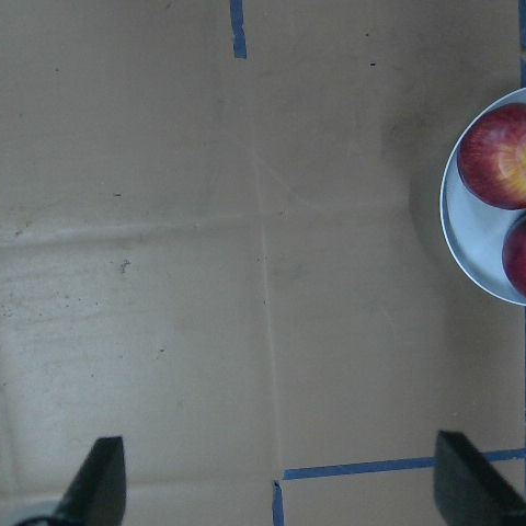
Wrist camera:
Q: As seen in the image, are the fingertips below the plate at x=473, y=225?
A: Yes.
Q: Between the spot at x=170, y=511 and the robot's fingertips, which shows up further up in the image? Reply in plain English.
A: The robot's fingertips are further up in the image.
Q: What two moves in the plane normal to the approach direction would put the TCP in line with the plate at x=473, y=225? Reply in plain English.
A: 18.7 cm to the right and 6.5 cm up to line up with the plate at x=473, y=225.
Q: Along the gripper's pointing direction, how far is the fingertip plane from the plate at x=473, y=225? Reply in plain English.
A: 27.7 cm in the pointing direction.
